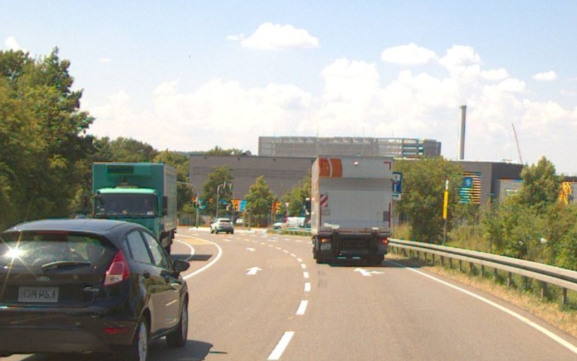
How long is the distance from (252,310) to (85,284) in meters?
9.62

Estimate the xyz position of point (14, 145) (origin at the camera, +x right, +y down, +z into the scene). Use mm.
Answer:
(-12196, -1434, 51952)

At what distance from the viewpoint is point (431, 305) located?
2013cm

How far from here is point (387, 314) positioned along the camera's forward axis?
718 inches

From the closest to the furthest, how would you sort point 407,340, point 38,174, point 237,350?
point 237,350, point 407,340, point 38,174

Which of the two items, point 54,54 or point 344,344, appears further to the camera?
point 54,54

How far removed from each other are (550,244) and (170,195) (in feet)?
98.2

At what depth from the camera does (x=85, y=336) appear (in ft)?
31.9

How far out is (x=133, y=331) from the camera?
10.6m

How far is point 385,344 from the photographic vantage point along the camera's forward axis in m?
13.9

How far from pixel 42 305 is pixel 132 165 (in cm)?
3338

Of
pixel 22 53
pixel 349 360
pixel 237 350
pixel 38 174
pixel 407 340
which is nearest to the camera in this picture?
pixel 349 360

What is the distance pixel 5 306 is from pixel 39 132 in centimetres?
4633

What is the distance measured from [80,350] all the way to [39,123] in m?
53.2

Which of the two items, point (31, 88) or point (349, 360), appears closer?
point (349, 360)

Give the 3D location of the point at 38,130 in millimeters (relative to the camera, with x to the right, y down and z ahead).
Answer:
(-11726, -2241, 54663)

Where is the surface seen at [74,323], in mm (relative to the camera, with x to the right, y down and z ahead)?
(-1804, 1162, 9688)

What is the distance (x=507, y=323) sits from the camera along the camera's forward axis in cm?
1666

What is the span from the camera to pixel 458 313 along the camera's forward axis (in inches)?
725

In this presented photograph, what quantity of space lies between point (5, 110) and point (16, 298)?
4265cm

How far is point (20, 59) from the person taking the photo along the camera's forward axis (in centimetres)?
6669

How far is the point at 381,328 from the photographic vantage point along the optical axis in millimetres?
15848

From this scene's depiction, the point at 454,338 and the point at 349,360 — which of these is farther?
the point at 454,338
